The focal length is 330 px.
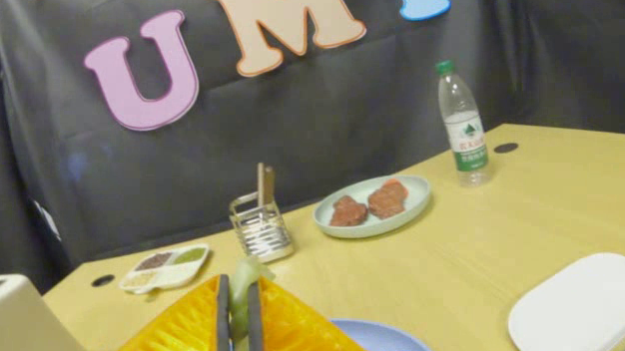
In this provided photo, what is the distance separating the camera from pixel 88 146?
2.560 feet

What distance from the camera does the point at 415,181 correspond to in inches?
24.20

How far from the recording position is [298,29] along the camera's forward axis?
2.682 ft

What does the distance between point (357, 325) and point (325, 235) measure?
288mm

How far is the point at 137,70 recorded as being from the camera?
776 millimetres

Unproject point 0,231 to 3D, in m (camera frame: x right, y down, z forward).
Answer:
(-0.813, 0.204, 0.566)

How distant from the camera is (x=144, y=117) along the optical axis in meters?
0.803

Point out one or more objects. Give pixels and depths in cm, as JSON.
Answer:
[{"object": "pale green leafy greens", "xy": [245, 278], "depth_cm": 13.7}, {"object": "pale blue round plate", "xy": [405, 343], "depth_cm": 23.7}]

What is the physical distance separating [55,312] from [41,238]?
384 mm

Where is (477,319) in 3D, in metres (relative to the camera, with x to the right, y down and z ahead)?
(0.172, 0.163, 0.265)

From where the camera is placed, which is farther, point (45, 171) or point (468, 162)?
point (45, 171)

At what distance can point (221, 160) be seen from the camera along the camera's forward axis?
0.858m

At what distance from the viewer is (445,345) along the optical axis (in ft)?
0.816

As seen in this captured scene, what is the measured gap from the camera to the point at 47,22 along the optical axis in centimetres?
67.9

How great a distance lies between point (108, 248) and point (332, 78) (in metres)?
0.882

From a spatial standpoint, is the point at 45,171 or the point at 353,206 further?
the point at 45,171

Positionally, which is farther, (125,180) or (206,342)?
(125,180)

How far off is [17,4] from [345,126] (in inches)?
49.07
